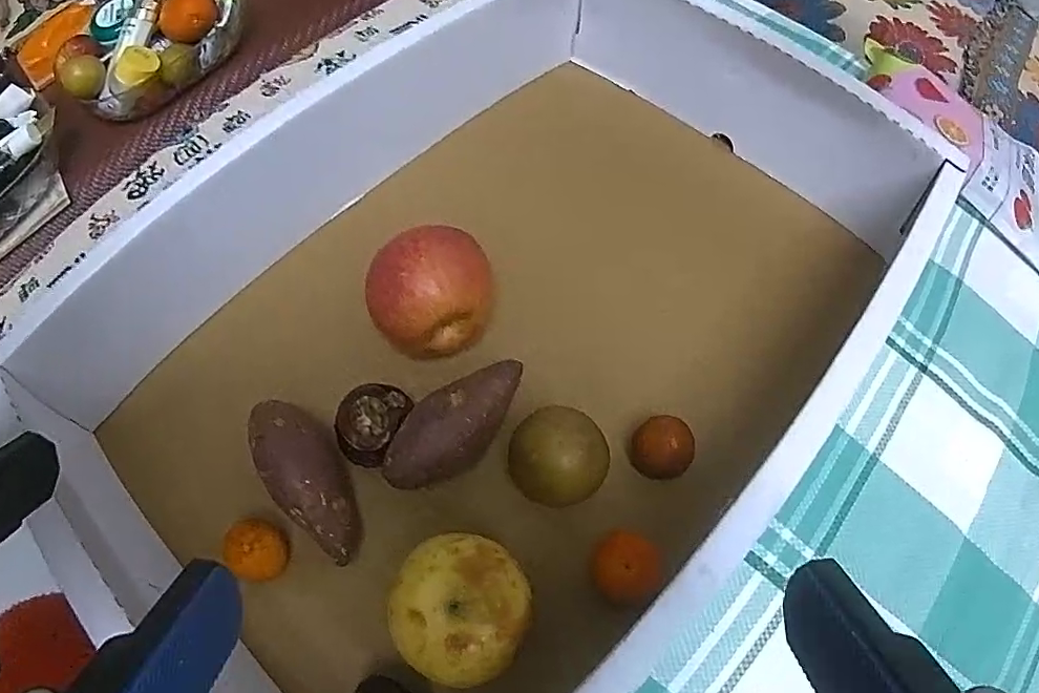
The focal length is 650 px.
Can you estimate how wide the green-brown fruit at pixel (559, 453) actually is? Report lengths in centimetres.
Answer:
5
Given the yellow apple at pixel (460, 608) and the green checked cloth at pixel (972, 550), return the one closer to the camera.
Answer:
yellow apple
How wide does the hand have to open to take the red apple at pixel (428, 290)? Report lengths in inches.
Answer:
3
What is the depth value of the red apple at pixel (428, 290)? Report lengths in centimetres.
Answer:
31
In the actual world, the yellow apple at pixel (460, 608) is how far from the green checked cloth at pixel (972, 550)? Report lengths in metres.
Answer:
0.30
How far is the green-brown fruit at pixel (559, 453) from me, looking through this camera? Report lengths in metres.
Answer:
0.29
